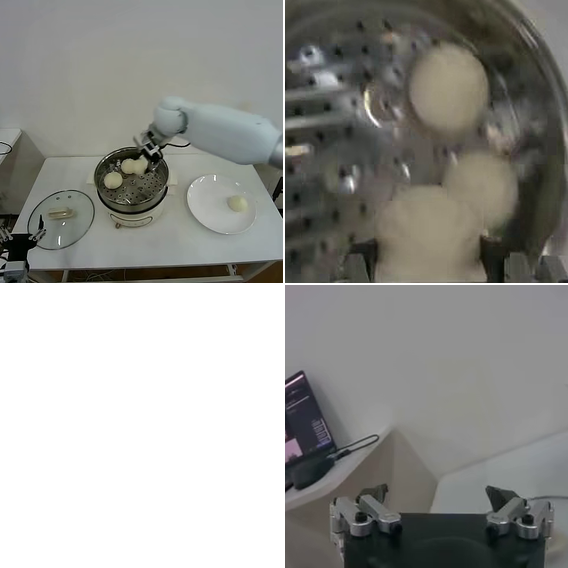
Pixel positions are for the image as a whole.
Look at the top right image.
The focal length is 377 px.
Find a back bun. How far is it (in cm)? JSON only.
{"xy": [483, 187], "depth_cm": 33.3}
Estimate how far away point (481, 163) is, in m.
0.34
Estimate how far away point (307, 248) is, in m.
0.32
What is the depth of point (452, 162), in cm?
36.0
